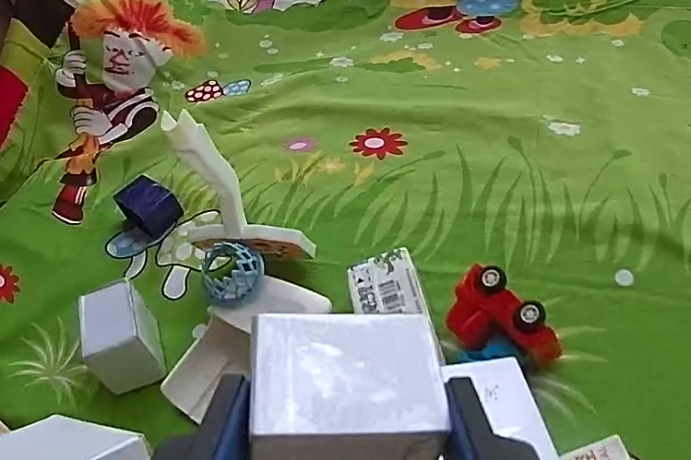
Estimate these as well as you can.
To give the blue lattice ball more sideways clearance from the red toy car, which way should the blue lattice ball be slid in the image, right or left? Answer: left
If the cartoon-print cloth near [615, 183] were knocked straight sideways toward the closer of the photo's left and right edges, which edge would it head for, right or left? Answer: right
